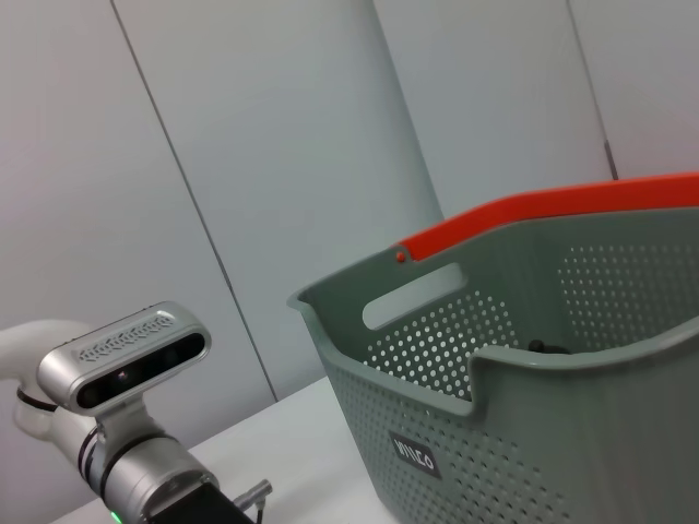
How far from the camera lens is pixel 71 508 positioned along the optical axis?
843 mm

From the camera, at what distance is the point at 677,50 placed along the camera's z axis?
48.9 centimetres

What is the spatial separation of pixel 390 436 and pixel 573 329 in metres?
0.260

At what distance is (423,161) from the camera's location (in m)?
0.993

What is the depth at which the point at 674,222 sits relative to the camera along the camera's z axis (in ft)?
1.612

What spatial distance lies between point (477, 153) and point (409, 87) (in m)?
0.158

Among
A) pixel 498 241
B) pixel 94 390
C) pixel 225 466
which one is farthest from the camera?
pixel 225 466

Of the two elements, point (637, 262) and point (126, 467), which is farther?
point (637, 262)

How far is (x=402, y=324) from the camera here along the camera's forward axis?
2.030 feet

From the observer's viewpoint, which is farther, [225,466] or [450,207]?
[450,207]

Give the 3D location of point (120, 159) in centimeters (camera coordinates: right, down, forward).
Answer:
(-29.5, -13.2, 83.7)

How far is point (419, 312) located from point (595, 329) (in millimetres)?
158

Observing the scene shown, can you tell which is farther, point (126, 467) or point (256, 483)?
point (256, 483)

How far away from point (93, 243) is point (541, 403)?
692mm

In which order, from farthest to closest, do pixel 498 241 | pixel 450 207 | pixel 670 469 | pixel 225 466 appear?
pixel 450 207 > pixel 225 466 > pixel 498 241 > pixel 670 469

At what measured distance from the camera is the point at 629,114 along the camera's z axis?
0.558 m

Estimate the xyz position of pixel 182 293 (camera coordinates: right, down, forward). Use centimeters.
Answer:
(-23.0, 3.8, 88.0)

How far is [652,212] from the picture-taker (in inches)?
19.91

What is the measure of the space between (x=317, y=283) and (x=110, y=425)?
7.83 inches

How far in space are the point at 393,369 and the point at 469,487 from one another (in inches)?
9.56

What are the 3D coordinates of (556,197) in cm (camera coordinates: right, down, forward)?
(17.8, -6.0, 58.8)

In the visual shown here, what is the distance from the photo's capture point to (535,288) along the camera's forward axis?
638mm

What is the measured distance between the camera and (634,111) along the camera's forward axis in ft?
1.815
